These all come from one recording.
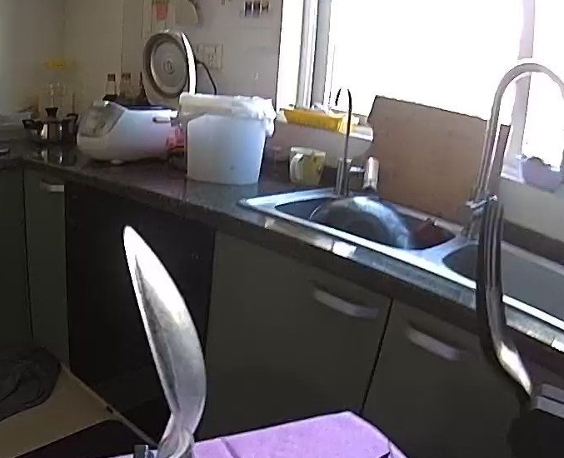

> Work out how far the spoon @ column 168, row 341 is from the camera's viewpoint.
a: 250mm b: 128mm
b
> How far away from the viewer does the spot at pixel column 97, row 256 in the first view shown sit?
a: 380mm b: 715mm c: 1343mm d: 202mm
c
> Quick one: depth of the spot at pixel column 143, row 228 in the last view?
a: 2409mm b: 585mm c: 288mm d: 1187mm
d
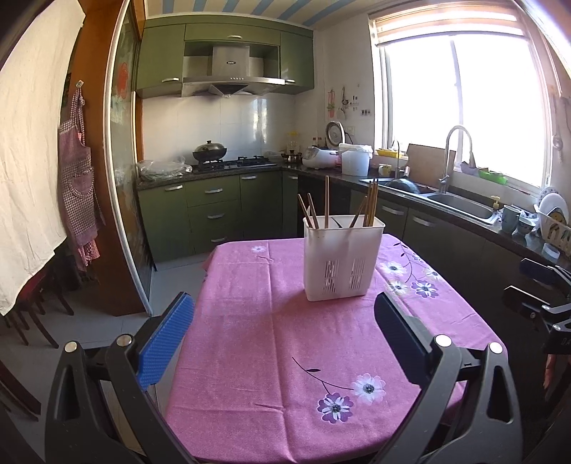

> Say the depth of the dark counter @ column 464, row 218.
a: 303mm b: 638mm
b
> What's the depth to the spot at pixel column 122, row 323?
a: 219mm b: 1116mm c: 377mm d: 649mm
b
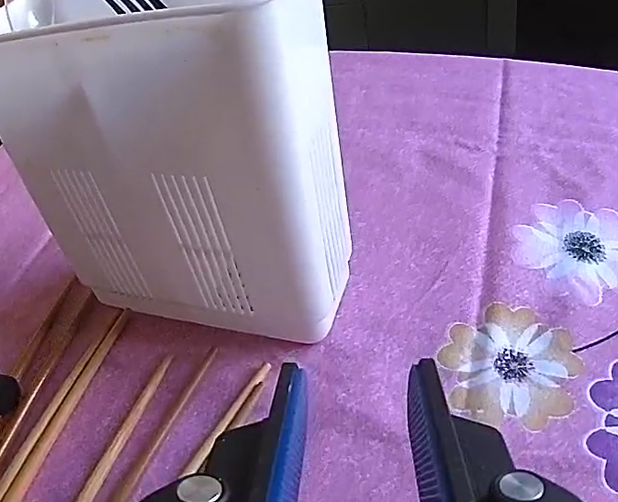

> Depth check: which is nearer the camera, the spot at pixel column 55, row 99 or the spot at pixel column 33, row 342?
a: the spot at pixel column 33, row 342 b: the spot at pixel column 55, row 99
b
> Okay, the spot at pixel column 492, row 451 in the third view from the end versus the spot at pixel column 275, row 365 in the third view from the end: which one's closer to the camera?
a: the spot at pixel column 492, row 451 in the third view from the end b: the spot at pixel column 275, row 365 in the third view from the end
a
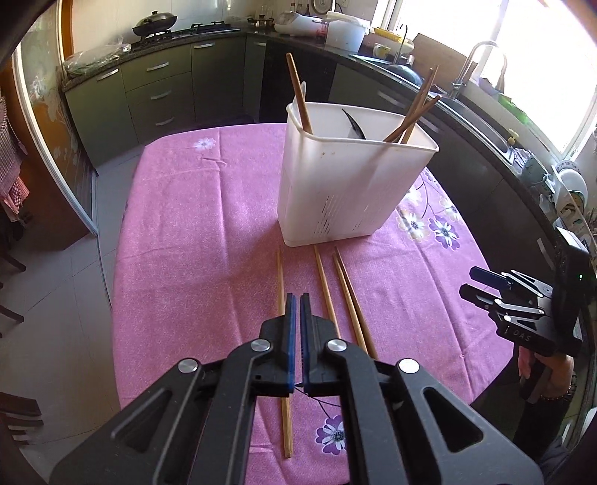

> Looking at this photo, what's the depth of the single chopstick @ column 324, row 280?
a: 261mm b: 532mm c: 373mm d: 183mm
a
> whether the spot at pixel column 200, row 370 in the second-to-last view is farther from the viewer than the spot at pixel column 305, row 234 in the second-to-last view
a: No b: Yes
b
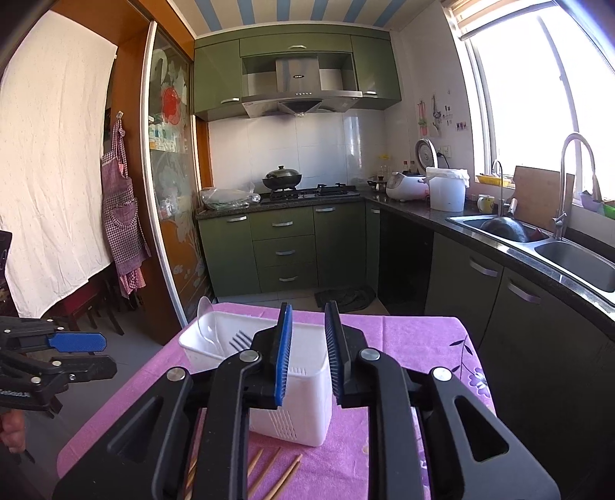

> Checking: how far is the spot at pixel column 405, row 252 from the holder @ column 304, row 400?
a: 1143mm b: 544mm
a
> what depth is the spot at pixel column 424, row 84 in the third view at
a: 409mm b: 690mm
a
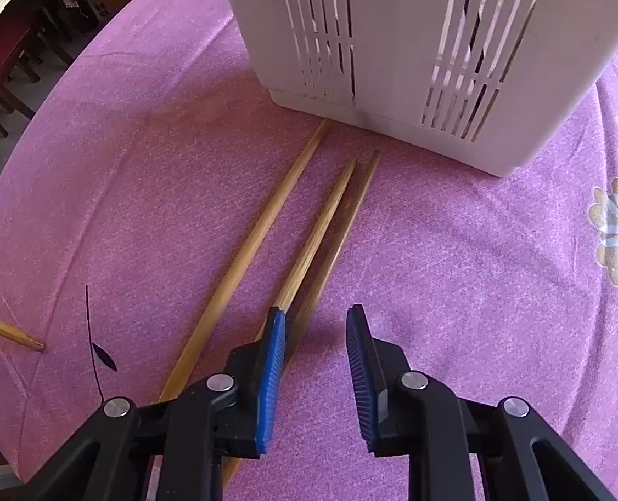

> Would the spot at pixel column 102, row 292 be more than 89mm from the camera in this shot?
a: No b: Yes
b
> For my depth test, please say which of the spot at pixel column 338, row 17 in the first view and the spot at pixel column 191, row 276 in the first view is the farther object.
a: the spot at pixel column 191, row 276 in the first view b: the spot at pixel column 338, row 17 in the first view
b
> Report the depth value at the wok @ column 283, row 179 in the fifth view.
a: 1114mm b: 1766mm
b
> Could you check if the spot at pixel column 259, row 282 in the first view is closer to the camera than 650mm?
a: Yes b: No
b
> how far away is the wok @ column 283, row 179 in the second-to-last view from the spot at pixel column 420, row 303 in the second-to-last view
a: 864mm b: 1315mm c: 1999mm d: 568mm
b
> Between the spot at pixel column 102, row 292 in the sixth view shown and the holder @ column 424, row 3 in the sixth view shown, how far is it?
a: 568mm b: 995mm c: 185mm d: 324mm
c
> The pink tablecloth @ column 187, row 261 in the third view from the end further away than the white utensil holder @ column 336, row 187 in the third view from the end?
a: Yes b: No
a
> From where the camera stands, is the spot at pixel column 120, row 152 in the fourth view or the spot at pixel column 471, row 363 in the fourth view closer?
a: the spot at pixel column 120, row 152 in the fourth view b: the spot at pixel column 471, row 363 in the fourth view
b
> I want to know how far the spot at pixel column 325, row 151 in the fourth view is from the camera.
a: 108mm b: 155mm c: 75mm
b
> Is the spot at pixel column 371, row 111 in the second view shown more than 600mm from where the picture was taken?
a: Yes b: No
a
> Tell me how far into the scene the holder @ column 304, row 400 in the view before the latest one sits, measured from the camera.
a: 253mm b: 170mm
b
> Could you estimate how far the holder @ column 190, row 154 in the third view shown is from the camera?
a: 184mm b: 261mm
a
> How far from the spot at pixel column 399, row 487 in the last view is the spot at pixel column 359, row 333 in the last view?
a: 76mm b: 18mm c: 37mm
a
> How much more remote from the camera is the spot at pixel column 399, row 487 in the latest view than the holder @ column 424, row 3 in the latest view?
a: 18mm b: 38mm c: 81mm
b
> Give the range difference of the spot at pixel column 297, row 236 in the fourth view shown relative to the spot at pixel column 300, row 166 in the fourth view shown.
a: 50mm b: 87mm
b
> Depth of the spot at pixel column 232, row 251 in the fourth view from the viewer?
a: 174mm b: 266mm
b
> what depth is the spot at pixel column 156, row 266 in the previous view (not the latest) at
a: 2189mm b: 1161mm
b
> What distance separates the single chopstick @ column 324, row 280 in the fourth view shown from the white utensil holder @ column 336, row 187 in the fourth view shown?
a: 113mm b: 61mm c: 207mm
a
